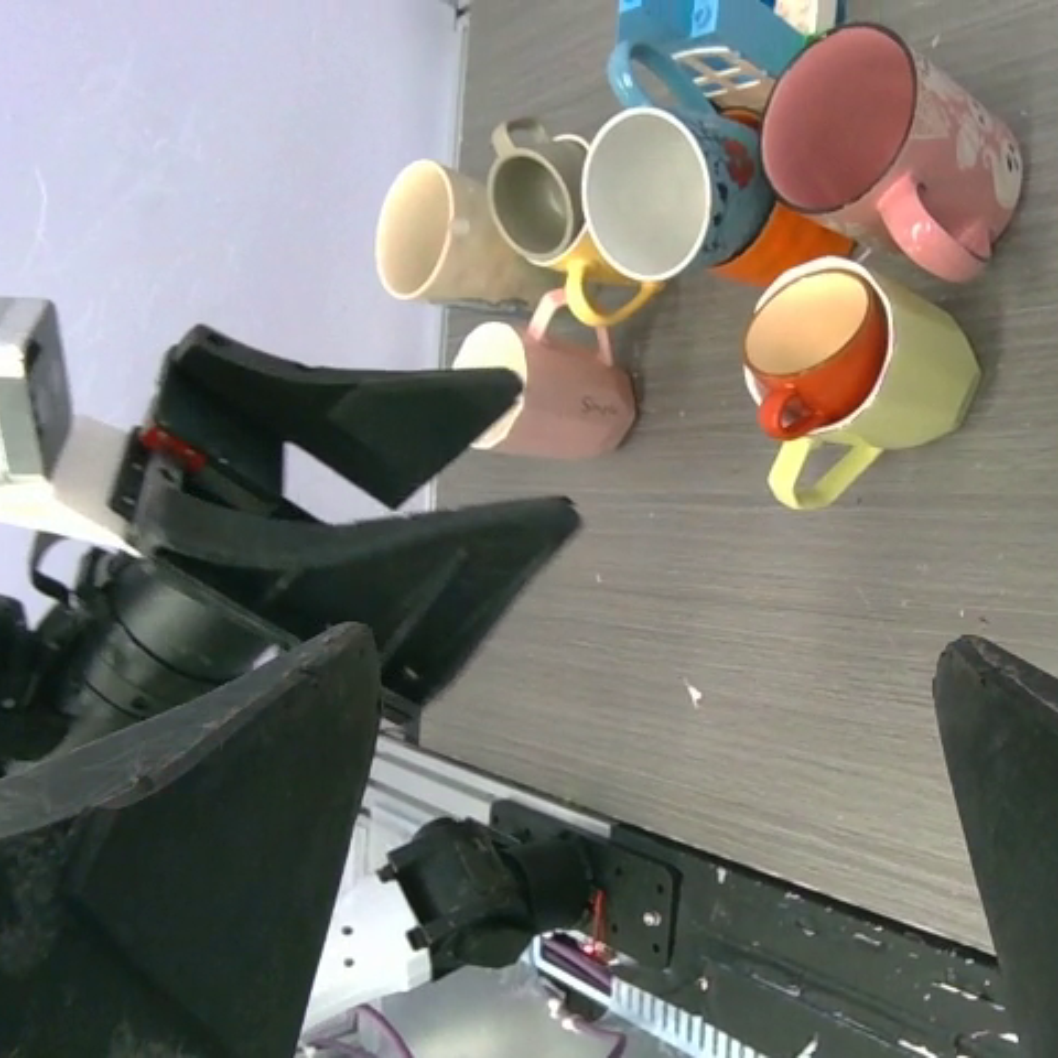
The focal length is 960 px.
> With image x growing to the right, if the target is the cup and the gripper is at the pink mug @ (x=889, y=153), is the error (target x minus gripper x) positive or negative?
negative
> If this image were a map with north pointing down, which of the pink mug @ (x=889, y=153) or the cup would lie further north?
the cup
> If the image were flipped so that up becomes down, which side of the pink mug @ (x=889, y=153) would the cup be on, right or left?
left
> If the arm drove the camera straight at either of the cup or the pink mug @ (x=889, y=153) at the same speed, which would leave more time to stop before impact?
the cup
